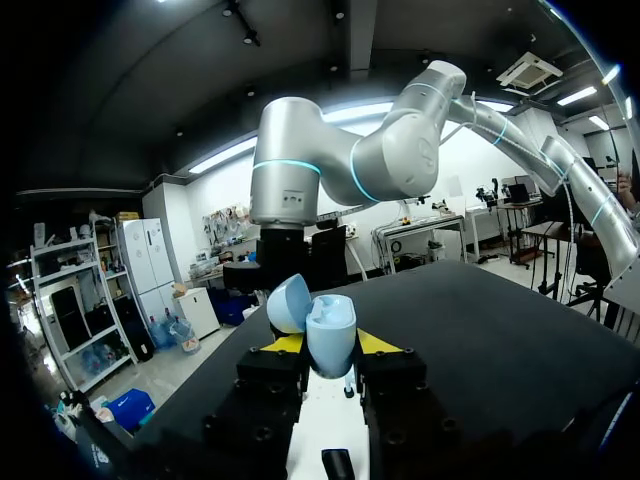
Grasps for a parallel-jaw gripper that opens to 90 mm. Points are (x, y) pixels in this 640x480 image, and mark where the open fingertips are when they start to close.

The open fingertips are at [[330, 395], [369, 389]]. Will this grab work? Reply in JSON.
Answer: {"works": true}

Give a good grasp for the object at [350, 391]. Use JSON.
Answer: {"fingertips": [[326, 388], [373, 391]]}

